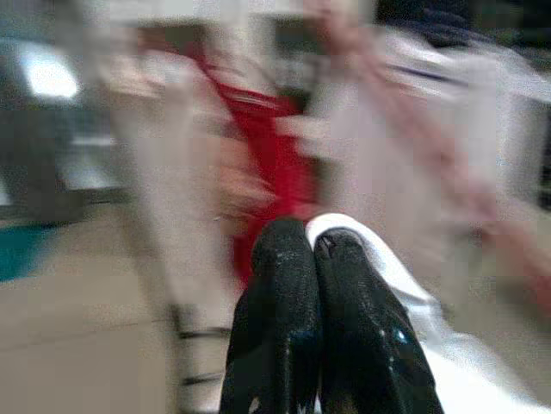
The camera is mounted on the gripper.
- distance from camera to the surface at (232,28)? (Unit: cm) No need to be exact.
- 92 centimeters.
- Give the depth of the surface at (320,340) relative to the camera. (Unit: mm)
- 61 millimeters.
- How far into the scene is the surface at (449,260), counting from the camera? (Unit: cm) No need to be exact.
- 79 centimeters.
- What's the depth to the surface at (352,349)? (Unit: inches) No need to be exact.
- 2 inches.
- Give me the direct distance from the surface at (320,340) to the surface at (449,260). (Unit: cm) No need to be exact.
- 83 centimeters.
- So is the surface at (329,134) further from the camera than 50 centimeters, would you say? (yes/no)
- Yes.
